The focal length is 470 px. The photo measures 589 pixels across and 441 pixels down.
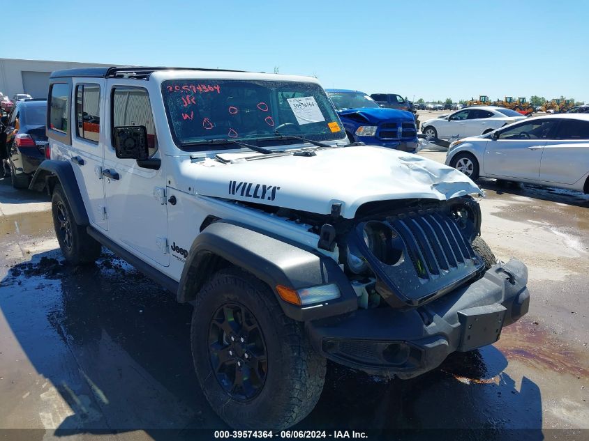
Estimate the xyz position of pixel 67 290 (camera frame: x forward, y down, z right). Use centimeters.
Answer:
(465, 69, -225)

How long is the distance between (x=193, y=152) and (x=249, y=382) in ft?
5.17

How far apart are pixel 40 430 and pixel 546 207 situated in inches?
329

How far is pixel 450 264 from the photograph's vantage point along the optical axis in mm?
2684

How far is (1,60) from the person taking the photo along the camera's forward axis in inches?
1656

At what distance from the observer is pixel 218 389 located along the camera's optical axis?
2.68 metres

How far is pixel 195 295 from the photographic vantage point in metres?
2.92

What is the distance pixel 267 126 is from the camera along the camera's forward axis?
12.3 feet

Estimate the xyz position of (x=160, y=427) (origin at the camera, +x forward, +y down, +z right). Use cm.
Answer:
(272, 120, -77)

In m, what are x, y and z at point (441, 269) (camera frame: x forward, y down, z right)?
(2.61, 0.27, 0.81)

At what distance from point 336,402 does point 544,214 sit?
20.8 feet

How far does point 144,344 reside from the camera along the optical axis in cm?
364

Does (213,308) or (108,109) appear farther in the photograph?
(108,109)

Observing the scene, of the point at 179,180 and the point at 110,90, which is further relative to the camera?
the point at 110,90

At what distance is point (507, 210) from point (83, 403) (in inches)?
285

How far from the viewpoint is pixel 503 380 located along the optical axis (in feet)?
10.7

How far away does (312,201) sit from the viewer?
2449 millimetres

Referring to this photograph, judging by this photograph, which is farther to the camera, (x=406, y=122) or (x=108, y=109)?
(x=406, y=122)

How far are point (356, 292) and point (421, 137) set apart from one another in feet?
30.3

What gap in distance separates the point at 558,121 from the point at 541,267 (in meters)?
4.76

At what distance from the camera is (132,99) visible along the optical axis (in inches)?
144

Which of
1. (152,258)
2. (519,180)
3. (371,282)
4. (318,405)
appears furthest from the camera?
(519,180)

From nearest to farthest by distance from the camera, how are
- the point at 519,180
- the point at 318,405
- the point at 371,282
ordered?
the point at 371,282 → the point at 318,405 → the point at 519,180
